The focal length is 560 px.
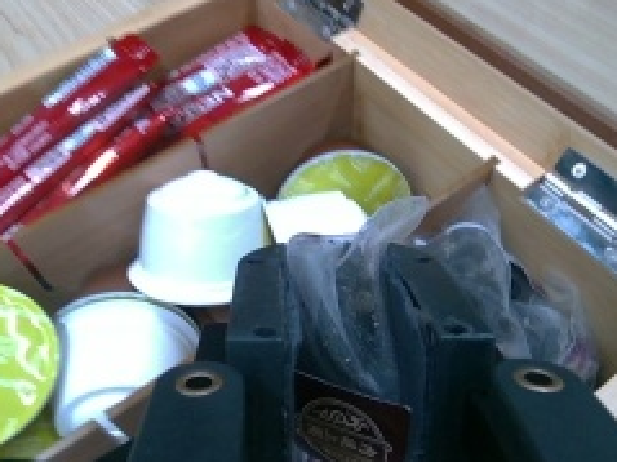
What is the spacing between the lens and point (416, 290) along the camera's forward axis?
87 millimetres

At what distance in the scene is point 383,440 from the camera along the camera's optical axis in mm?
84

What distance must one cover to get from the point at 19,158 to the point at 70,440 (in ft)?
0.40

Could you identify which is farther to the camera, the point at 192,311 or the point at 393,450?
the point at 192,311

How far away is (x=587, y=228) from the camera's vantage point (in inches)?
6.64

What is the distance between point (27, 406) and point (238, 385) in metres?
0.11

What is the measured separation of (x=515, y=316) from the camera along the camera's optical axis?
0.17 metres

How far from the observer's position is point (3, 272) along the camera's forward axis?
0.18 meters

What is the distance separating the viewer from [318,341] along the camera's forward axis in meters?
0.09

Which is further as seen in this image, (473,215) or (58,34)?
(58,34)

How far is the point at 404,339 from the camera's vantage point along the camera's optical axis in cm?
8.5

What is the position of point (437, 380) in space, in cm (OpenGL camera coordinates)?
(1.8, -2.1, -7.7)

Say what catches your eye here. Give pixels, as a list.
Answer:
- clear tea bag sachet (347, 427)

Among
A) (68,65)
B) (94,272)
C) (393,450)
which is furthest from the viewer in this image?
(68,65)

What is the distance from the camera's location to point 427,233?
0.566 feet

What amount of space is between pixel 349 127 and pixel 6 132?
138 millimetres

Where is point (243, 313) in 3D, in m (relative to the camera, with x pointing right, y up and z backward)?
(-0.010, -0.012, -0.082)

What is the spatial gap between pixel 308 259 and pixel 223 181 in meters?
0.09
